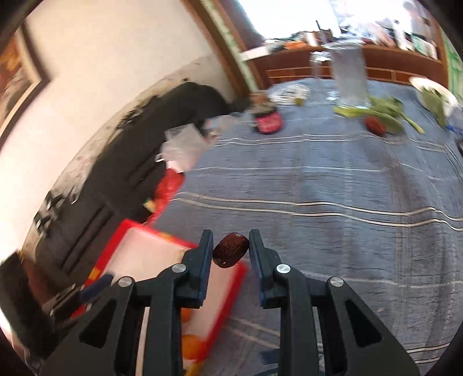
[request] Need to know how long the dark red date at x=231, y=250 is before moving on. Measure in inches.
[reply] I'd put the dark red date at x=231, y=250 at 1.1 in.
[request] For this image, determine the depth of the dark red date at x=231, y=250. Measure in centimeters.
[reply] 11.7 cm or so.
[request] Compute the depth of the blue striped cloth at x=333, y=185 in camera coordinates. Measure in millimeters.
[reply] I'd say 210 mm.
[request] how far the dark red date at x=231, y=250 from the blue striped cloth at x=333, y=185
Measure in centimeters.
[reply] It's about 17.3 cm.
